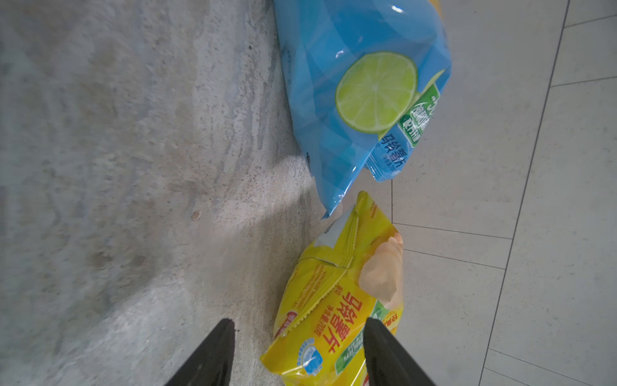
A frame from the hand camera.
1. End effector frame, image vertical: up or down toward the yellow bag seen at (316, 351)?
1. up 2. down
2. down
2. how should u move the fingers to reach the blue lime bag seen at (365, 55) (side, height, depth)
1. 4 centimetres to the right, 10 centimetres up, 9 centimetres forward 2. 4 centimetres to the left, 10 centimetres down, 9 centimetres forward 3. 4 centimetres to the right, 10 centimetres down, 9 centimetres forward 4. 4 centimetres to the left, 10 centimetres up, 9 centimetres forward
1. 4 centimetres to the right, 10 centimetres up, 9 centimetres forward
